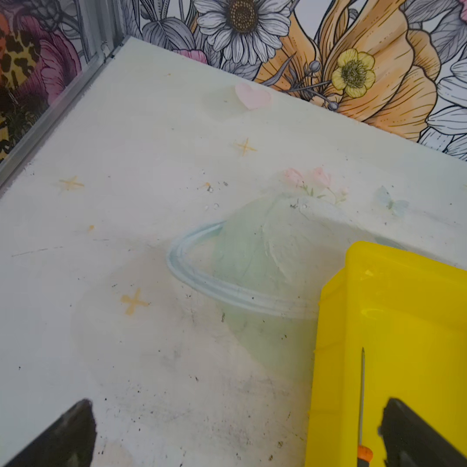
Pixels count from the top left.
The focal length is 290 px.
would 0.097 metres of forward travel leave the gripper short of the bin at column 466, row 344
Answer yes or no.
Yes.
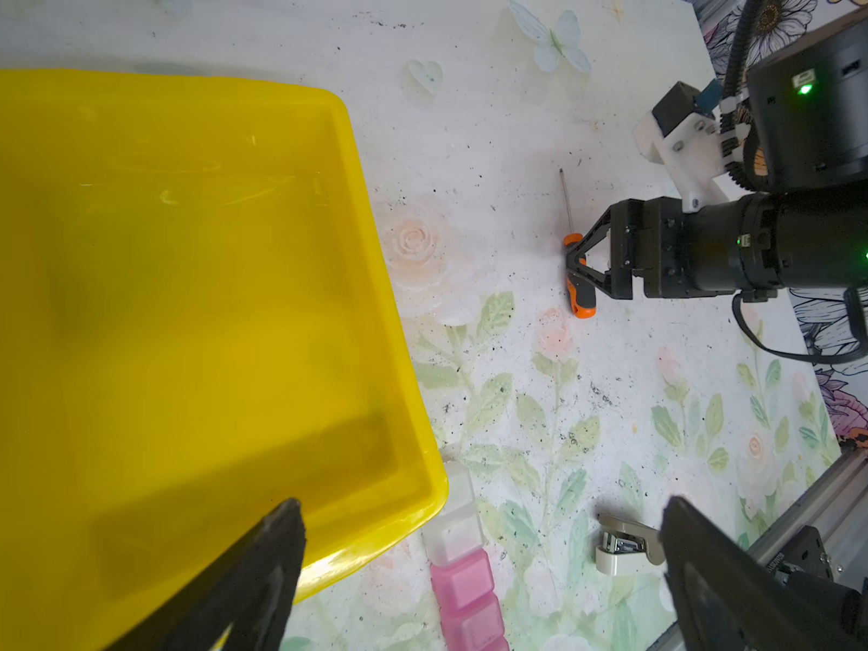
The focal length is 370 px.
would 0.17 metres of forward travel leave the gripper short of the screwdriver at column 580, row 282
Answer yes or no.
Yes.
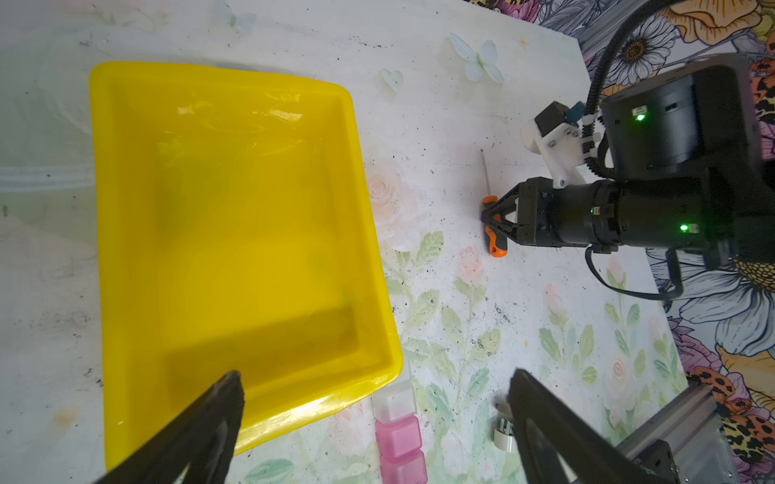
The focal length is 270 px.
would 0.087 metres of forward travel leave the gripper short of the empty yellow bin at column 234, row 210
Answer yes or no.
Yes.
